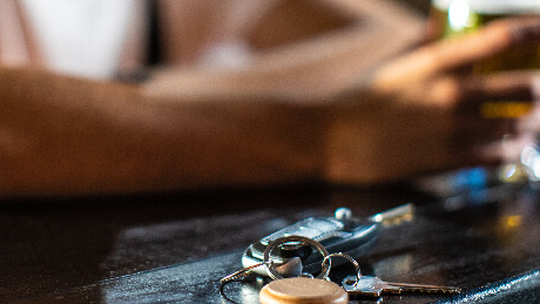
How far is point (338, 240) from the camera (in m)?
0.446
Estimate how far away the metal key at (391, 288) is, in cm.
40.0
